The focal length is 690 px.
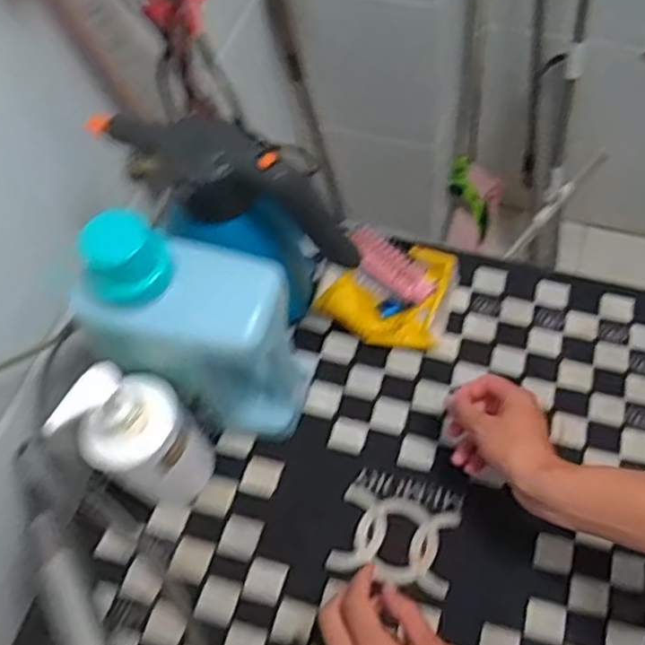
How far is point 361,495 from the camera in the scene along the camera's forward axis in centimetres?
67.0

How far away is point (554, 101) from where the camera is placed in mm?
1298

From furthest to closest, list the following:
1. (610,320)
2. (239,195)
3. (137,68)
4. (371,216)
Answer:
(371,216) > (610,320) > (137,68) > (239,195)

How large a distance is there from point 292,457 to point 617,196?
133.2cm

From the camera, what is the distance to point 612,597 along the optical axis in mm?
604

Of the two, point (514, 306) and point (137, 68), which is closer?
point (137, 68)

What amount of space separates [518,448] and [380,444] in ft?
0.598

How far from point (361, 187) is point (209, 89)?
0.766 m

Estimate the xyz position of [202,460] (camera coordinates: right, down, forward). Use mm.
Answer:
(-114, 131, 695)

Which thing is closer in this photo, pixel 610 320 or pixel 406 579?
pixel 406 579

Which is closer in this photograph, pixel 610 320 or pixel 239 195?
pixel 239 195

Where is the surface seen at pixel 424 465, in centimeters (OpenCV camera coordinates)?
(10.1, 13.7, 67.5)

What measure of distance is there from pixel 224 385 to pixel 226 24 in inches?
25.64

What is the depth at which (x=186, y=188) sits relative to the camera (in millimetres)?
558

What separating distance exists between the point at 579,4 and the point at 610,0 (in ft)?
0.177

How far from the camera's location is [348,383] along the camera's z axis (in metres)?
0.727

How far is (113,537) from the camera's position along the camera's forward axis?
67.0 cm

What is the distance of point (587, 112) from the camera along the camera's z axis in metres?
1.459

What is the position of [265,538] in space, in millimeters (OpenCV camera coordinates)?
(-51, 198, 663)

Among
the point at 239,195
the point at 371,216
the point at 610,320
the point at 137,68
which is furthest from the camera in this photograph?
the point at 371,216

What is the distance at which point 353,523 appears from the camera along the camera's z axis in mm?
659

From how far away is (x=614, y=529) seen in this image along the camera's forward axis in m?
0.489

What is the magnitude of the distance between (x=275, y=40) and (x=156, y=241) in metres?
0.700
